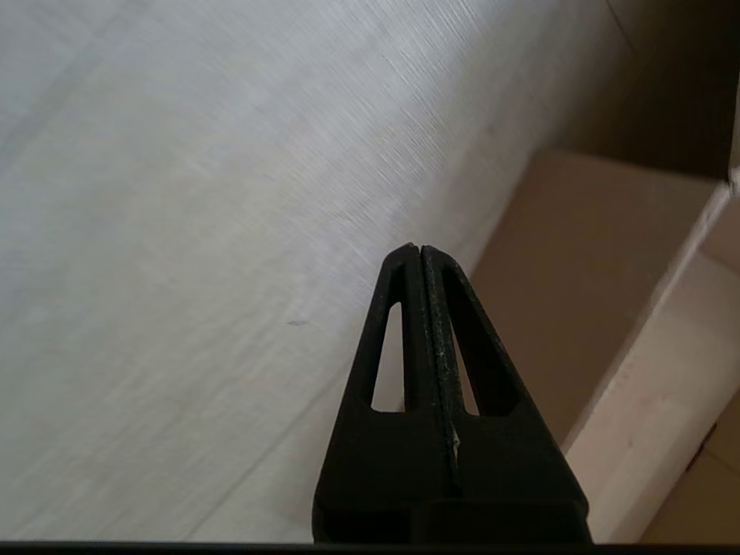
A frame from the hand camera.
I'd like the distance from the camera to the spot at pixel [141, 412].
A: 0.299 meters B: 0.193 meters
A
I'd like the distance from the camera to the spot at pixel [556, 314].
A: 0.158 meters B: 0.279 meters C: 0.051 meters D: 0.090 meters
B
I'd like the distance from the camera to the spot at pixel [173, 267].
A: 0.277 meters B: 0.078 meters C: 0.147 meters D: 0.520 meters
A
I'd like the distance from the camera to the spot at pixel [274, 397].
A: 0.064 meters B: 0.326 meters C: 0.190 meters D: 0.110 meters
B
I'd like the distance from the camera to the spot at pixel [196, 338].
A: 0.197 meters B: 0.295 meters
B
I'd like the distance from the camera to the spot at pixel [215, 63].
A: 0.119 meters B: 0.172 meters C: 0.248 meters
C
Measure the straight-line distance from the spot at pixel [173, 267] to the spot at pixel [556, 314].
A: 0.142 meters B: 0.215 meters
B
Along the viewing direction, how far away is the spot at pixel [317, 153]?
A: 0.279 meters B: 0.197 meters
A
